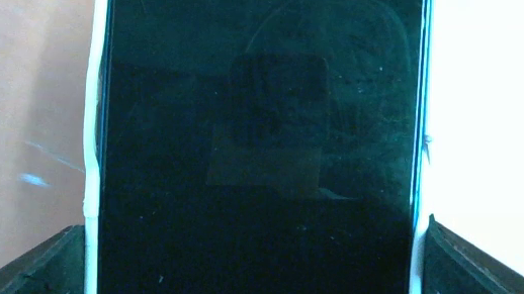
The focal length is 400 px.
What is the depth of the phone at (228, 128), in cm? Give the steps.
Physical size ≈ 7.2 cm
Opposite edges: (84, 123), (423, 137)
Size in the image = √((423 - 84)² + (137 - 123)²) = 339 px
Distance from the camera = focal length × physical size / size in the image = 400 × 7.2 / 339 = 8.5 cm
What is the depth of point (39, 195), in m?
0.147
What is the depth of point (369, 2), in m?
0.083
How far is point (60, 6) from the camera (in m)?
0.160
